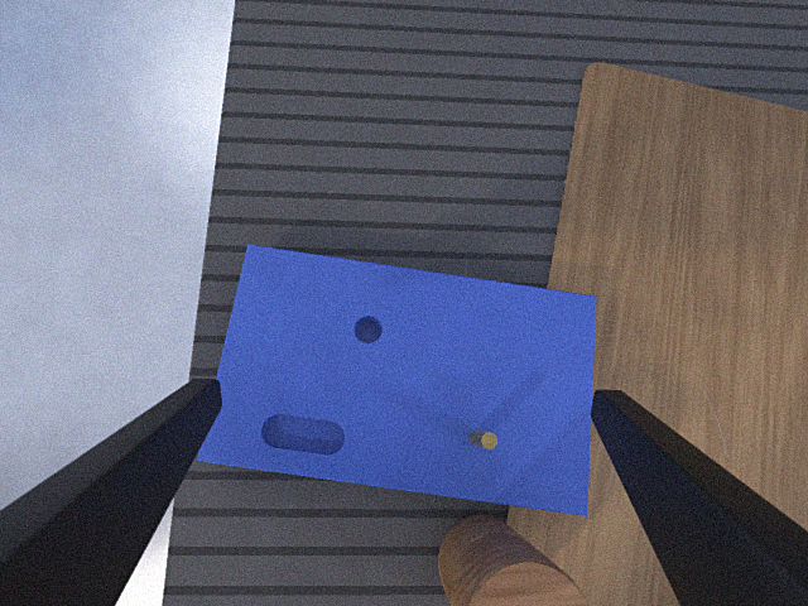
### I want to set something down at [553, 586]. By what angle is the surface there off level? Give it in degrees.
0°

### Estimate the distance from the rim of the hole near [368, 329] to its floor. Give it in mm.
7 millimeters

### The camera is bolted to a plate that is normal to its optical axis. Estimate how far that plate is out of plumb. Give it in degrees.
76°

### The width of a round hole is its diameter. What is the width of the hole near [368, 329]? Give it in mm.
11 millimeters

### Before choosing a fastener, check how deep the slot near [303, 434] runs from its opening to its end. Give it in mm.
4 millimeters

